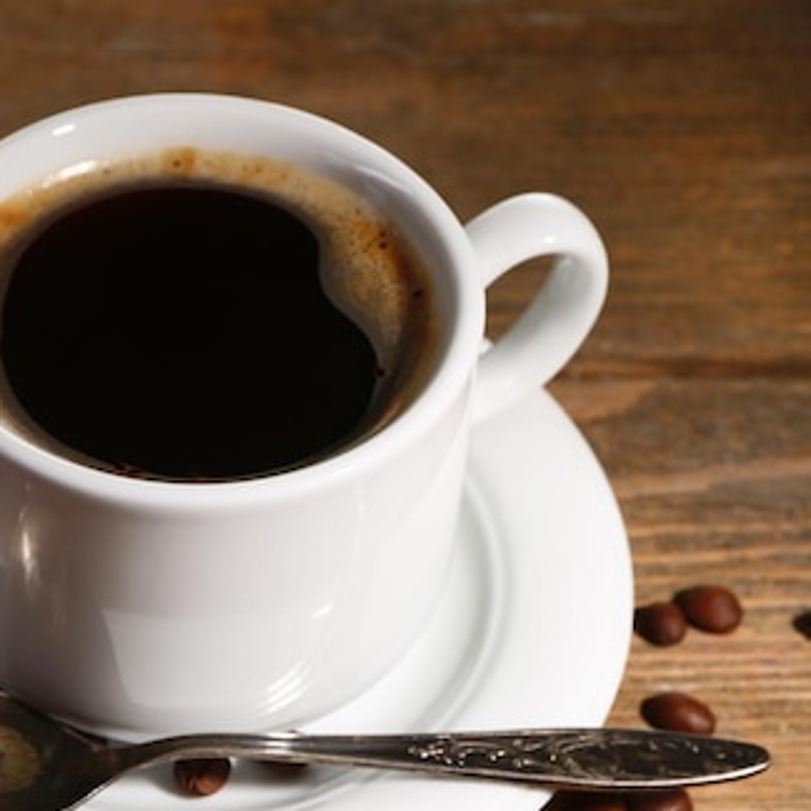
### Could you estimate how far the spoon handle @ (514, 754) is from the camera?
The camera is 42.2 cm from the spoon handle @ (514, 754).

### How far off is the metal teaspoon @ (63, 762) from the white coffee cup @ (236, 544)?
4.7 cm

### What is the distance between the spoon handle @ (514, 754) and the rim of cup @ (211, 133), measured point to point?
About 10.2 cm, straight-line.

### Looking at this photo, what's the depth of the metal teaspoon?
41.7 cm or so.

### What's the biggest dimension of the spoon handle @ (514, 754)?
About 8.9 cm.

